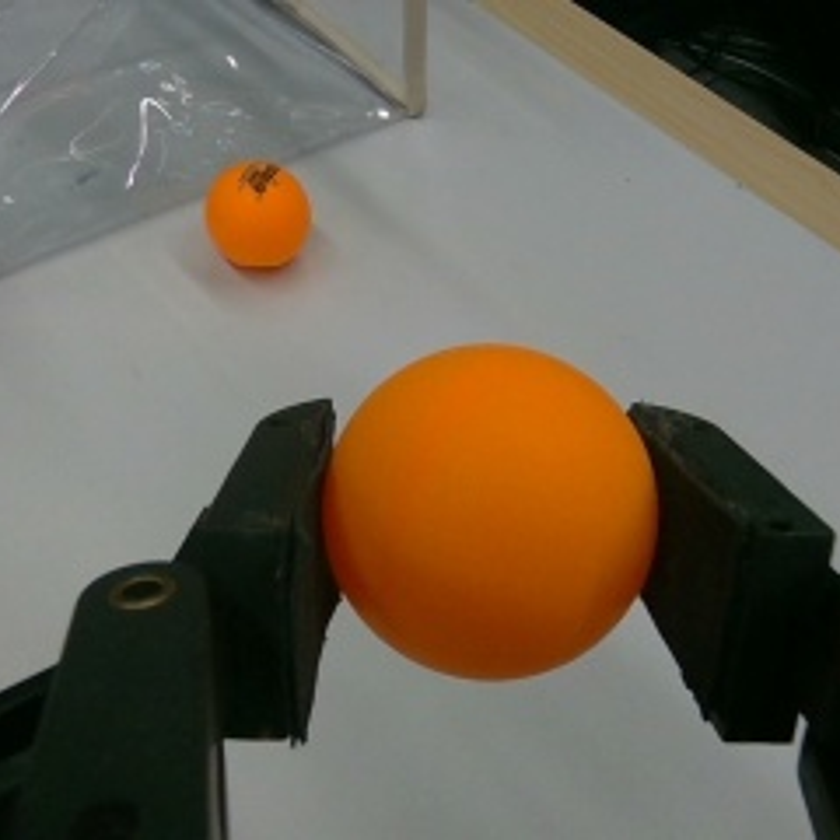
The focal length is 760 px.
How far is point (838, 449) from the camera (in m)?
0.293
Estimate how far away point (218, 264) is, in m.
0.304
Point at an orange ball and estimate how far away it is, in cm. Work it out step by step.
Position in the image: (257, 208)
Edge pixels: (257, 162), (257, 267)
Span in the image = 267 − 162 = 105 px
True span ≈ 3.8 cm
Distance from the camera = focal length × true span ÷ span in the image = 760 × 3.8 ÷ 105 = 27.5 cm
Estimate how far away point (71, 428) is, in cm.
25.2
